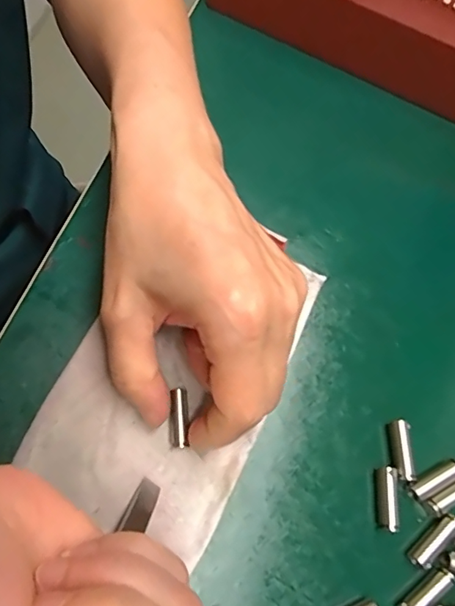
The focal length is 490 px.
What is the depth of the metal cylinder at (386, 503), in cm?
19.8
